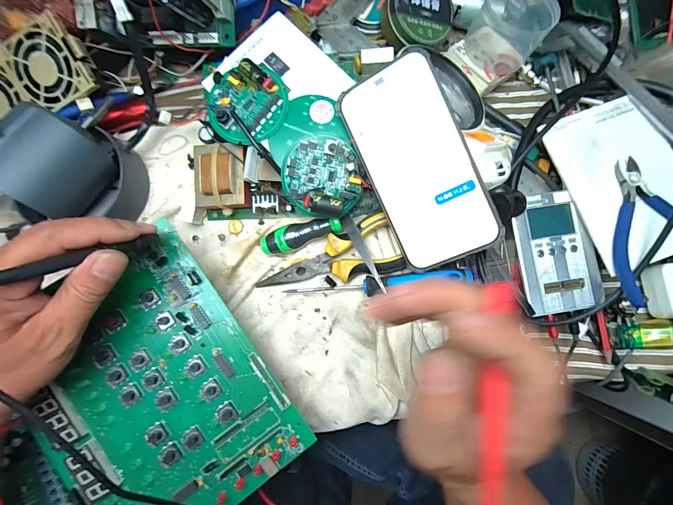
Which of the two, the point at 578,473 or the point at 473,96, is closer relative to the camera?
the point at 473,96

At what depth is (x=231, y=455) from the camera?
25.2 cm

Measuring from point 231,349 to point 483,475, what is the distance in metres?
0.190

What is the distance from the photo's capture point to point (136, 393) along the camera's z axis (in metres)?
0.247

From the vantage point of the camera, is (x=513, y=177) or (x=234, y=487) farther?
(x=513, y=177)

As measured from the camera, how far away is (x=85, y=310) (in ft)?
0.657

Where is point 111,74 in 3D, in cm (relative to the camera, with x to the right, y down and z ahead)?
(-23.4, -18.5, 34.1)

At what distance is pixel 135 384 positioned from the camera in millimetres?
250

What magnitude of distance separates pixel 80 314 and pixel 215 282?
0.408ft

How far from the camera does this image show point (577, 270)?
0.280 meters

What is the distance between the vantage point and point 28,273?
0.175 m

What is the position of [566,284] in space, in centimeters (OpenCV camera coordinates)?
(19.7, 2.7, 28.1)

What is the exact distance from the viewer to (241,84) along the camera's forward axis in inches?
11.18

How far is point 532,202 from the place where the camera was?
0.284 m

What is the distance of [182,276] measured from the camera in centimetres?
26.4

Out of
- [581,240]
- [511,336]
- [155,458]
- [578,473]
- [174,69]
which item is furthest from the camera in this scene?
[578,473]

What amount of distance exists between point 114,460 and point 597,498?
106.4 cm

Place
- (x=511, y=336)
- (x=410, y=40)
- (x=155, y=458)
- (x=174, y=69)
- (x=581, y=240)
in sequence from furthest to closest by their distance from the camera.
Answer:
(x=174, y=69) → (x=410, y=40) → (x=581, y=240) → (x=155, y=458) → (x=511, y=336)

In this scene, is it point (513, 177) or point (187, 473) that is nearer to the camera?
point (187, 473)

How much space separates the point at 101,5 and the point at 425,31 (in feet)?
0.943

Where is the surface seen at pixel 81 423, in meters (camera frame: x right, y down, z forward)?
(-0.187, 0.125, 0.240)

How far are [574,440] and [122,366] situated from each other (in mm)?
1125

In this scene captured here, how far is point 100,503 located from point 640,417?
73.2 cm
